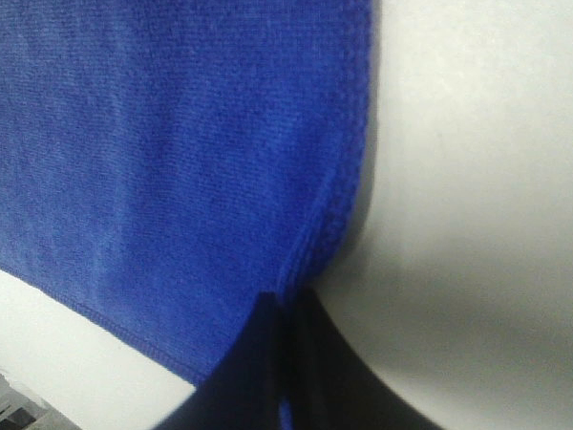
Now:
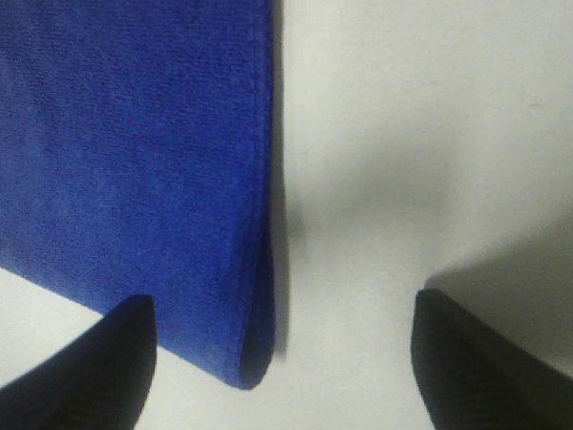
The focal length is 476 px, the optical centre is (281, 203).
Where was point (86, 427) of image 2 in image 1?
on the gripper
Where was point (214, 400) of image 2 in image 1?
out of view
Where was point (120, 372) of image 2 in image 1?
on the gripper
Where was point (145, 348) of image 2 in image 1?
on the gripper
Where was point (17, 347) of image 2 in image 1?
out of view
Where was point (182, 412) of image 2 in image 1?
out of view
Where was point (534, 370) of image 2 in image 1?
on the gripper
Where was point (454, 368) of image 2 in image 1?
on the gripper
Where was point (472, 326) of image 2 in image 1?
on the gripper
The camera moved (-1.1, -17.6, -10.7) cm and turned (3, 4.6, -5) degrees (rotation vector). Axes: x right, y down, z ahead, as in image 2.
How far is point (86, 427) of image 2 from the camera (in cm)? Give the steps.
Same point in image 1: it moves with the camera, so can't triangulate
Depth ≈ 8.0 cm
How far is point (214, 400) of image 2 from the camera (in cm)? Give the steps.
Same point in image 1: out of view, so can't triangulate
Depth ≈ 17.8 cm
